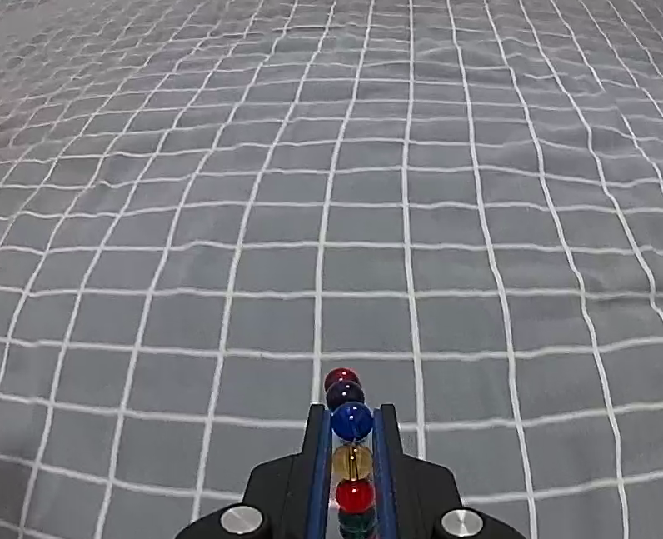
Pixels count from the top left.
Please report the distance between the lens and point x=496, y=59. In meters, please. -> Depth: 0.477 metres.
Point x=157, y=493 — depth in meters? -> It's about 0.210 metres away.
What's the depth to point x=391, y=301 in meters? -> The camera is 0.270 metres from point x=391, y=301.
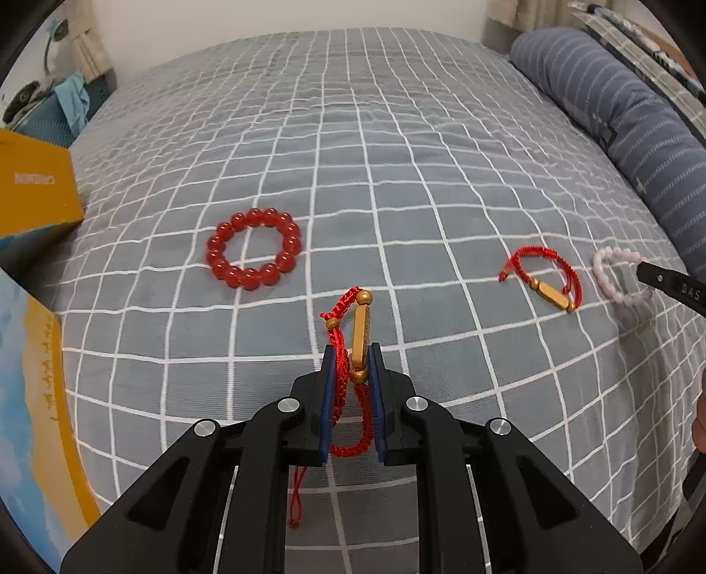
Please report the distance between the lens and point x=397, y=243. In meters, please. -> Depth: 0.185 metres.
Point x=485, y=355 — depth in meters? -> It's about 0.142 metres away.
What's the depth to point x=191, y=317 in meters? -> The camera is 0.155 metres from point x=191, y=317.
